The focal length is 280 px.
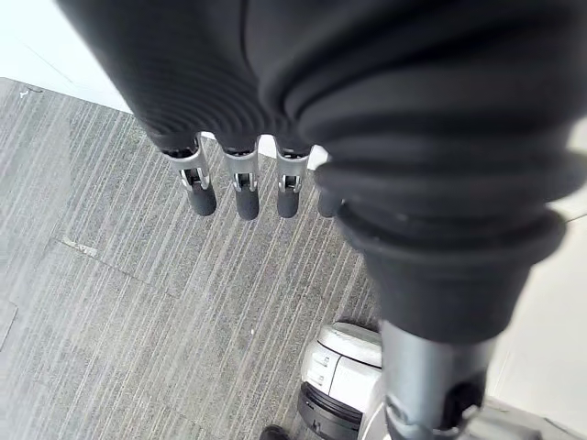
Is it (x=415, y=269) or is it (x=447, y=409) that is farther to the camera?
(x=447, y=409)

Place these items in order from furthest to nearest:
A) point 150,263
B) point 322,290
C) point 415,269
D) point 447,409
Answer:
point 150,263 → point 322,290 → point 447,409 → point 415,269

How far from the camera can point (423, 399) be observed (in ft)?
0.299

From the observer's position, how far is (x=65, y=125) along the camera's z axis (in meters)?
0.687

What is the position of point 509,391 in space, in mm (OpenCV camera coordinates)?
(329, 260, 440)

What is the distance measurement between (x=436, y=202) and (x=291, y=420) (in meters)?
0.595

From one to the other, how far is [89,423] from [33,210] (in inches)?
20.23

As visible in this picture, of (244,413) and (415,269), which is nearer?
(415,269)

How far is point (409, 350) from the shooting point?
8.7 cm

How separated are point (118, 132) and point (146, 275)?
345 millimetres

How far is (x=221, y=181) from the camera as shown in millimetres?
602

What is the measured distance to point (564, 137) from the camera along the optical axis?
0.063 m

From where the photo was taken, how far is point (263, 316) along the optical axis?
55.4 cm

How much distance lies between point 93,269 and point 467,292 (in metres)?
0.767

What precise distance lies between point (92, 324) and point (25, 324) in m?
0.192

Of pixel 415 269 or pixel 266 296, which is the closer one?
pixel 415 269

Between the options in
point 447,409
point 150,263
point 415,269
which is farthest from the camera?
point 150,263

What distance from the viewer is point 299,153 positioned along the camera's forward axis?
14.9cm

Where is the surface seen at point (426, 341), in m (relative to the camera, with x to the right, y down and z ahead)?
(0.037, 0.034, 0.083)

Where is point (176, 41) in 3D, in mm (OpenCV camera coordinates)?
(-29, -43, 64)

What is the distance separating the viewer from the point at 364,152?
68 mm

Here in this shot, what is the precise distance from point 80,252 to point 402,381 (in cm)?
77.5

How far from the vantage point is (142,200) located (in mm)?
629
